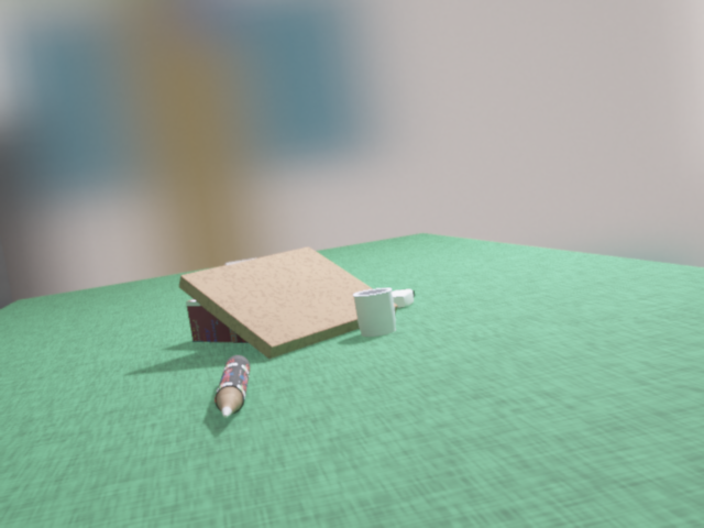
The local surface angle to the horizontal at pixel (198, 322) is 90 degrees.
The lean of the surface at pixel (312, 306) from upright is 60 degrees.
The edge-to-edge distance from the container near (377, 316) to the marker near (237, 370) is 5.1 inches.
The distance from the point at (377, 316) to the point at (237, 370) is 7.0 inches.
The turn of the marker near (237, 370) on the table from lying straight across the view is 85 degrees.
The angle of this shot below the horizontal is 5 degrees.
